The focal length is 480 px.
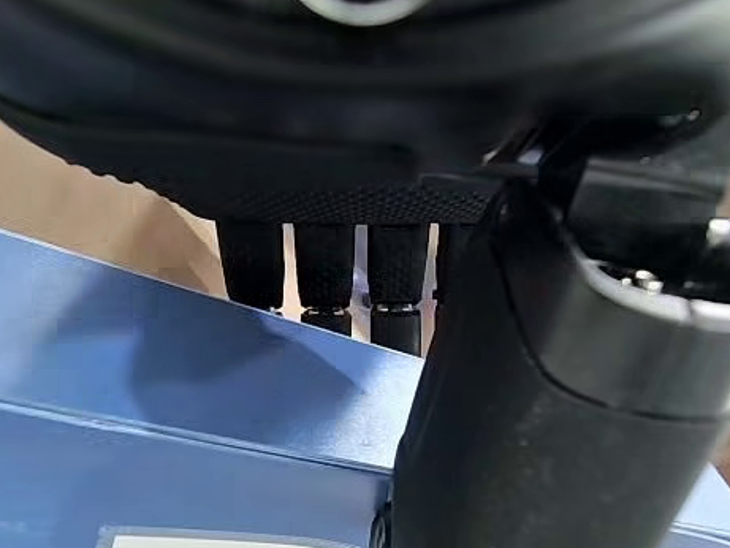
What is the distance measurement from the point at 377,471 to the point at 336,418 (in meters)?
0.014

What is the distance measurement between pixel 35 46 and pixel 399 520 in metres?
0.083

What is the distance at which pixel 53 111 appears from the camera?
62 mm

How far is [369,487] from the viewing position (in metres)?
0.093

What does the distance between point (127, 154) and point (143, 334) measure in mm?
43

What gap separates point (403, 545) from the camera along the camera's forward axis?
7.8 centimetres

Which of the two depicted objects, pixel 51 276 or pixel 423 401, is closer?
pixel 423 401

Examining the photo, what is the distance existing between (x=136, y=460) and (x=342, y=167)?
2.58 inches

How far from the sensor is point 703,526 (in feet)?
0.399

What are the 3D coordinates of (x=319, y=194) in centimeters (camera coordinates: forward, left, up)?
(8.8, 0.8, 1.4)

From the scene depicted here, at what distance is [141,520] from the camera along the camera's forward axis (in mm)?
96

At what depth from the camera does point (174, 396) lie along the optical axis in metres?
0.090

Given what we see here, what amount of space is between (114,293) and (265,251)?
0.046 metres

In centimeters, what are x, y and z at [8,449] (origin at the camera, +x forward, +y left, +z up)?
(8.4, 6.4, -3.2)

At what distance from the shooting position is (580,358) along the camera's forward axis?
0.054 m

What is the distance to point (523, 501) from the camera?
0.204 feet

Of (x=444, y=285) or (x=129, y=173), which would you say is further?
(x=444, y=285)

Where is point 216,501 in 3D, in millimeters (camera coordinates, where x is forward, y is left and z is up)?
(93, 30, -46)

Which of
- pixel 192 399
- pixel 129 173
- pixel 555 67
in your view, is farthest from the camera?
pixel 192 399

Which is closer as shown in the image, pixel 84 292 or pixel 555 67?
pixel 555 67

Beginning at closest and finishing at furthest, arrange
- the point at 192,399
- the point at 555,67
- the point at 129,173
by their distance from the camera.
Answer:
1. the point at 555,67
2. the point at 129,173
3. the point at 192,399

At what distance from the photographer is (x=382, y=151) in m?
0.064

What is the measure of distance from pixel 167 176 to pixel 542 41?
52 mm
